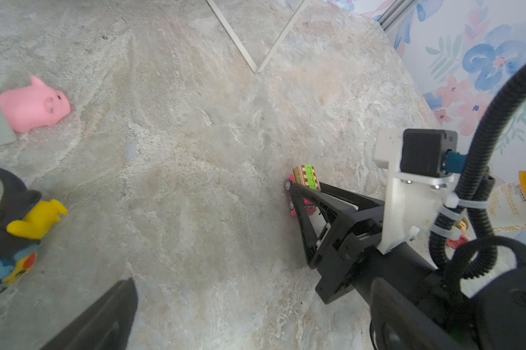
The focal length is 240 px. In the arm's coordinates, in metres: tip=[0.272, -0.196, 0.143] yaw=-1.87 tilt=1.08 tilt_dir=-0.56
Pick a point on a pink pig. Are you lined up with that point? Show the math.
Pink pig: at (35, 105)
Spot straight below the gripper: (178, 305)
Offset right in the image ~ -0.134 m
Offset up in the image ~ 0.124 m
Image right, in the arm's axes = (cos(yaw), sin(yaw)) = (cos(-1.87), sin(-1.87)) = (-0.295, -0.956)
Image up, in the arm's axes = (-sin(yaw), cos(yaw)) = (0.956, -0.295)
Move = offset right * image right + offset up * image up = -0.134 * (-0.295, -0.956) + 0.124 * (0.956, -0.295) = (0.158, 0.092) m
Goal = tip + move = (0.272, -0.196) + (0.158, 0.092) = (0.430, -0.104) m
Distance to move = sqrt(0.158**2 + 0.092**2) = 0.183 m
Lined up (within 0.02 m)? 0.183 >= 0.02, so no
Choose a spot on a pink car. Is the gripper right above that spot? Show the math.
Pink car: at (308, 205)
Spot straight below the gripper: (178, 305)
Offset right in the image ~ 0.124 m
Offset up in the image ~ 0.087 m
Image right, in the arm's axes = (cos(yaw), sin(yaw)) = (cos(-1.87), sin(-1.87)) = (-0.295, -0.956)
Image up, in the arm's axes = (-sin(yaw), cos(yaw)) = (0.956, -0.295)
Move = offset right * image right + offset up * image up = 0.124 * (-0.295, -0.956) + 0.087 * (0.956, -0.295) = (0.047, -0.144) m
Goal = tip + move = (0.272, -0.196) + (0.047, -0.144) = (0.319, -0.340) m
Distance to move = sqrt(0.047**2 + (-0.144)**2) = 0.151 m
Lined up (within 0.02 m)? 0.151 >= 0.02, so no
